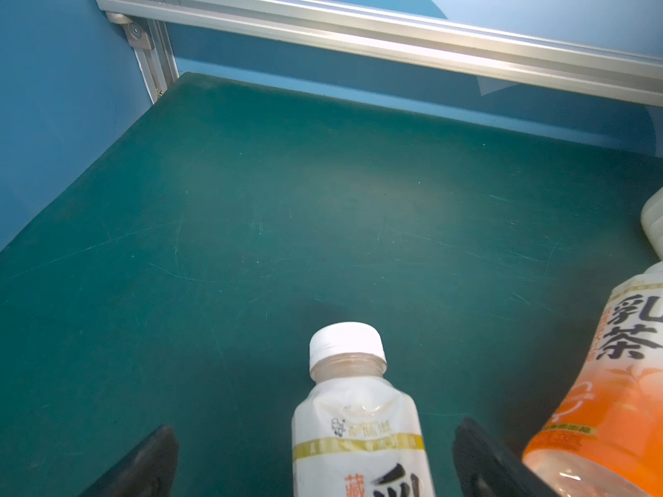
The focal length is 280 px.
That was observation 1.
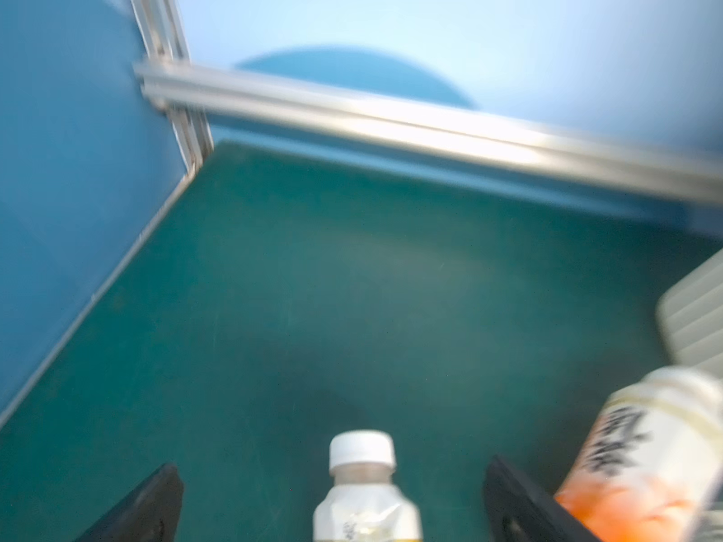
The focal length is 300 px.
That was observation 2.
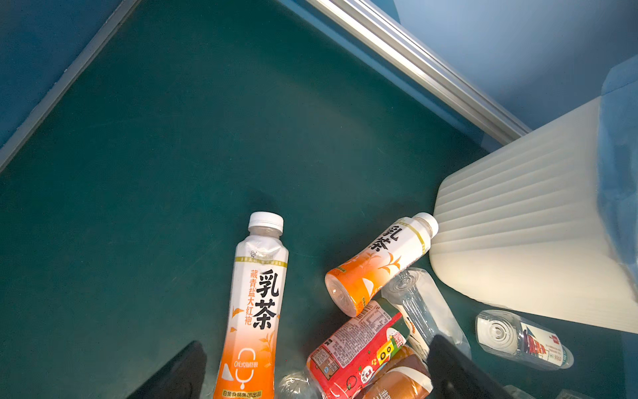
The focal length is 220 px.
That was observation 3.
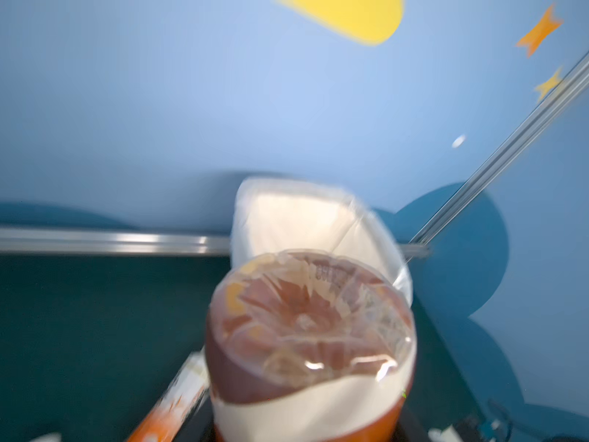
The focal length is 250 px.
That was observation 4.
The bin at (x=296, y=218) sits forty-five centimetres from the camera.
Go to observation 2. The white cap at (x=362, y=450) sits eighteen centimetres from the camera.
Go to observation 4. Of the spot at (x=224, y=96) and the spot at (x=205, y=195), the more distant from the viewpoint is the spot at (x=205, y=195).
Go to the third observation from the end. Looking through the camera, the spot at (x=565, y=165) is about thirty-four centimetres away.
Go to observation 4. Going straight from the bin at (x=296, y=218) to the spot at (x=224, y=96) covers twenty-one centimetres.
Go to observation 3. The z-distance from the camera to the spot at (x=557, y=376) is forty-four centimetres.
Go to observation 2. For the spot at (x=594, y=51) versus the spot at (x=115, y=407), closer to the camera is the spot at (x=115, y=407).
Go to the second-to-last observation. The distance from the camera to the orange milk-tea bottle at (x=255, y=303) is twenty-three centimetres.
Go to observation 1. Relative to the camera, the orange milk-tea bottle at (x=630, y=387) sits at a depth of thirteen centimetres.
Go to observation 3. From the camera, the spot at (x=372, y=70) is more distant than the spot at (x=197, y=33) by ten centimetres.
